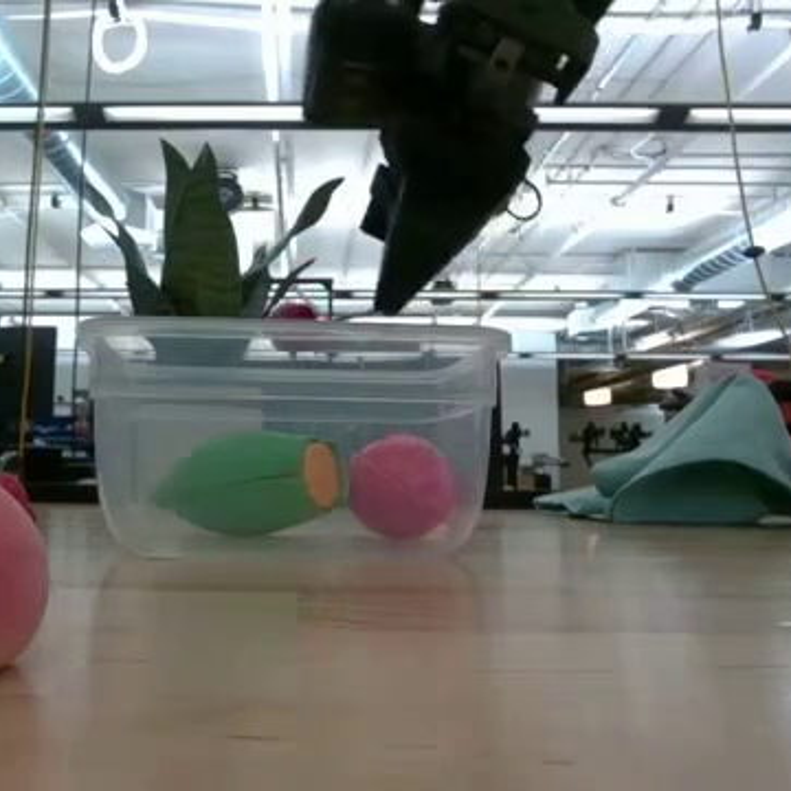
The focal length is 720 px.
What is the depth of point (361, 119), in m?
0.360
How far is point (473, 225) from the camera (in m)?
0.310
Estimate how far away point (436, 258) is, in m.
0.312
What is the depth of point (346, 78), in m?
0.330
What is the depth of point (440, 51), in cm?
31.4
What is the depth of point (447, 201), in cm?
31.5
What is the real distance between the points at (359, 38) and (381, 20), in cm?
1.4
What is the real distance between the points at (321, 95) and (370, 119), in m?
0.030
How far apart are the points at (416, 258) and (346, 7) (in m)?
0.108
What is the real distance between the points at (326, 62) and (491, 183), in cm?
9.0
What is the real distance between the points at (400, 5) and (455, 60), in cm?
4.1
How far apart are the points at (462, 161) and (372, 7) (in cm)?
7.4
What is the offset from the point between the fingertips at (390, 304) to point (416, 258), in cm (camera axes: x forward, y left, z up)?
-0.5, -1.1, 1.9
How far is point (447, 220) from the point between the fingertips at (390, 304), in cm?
4.4
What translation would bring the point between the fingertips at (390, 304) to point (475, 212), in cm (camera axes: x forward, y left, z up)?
-0.7, -3.6, 3.9
